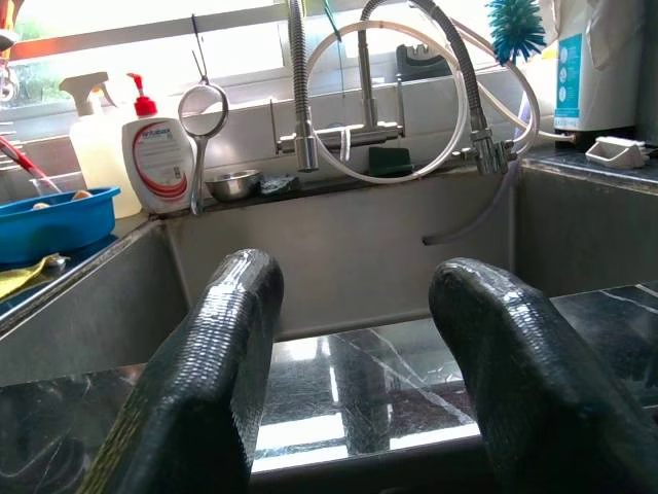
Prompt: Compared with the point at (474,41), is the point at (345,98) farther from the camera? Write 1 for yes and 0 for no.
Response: 1

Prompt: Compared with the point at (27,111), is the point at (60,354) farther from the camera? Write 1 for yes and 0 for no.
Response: 0

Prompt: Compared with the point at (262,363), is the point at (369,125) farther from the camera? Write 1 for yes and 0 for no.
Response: 1

